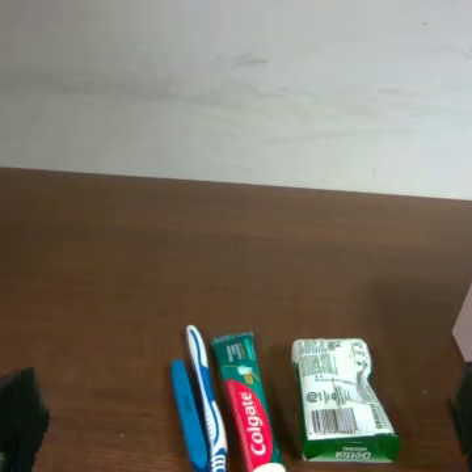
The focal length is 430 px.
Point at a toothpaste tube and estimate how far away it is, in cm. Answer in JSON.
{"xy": [232, 346], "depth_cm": 32.8}
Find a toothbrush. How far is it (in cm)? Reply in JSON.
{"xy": [215, 428], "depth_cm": 26.3}
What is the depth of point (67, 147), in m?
0.63
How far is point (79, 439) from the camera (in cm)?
26.5
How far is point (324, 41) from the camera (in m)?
0.53
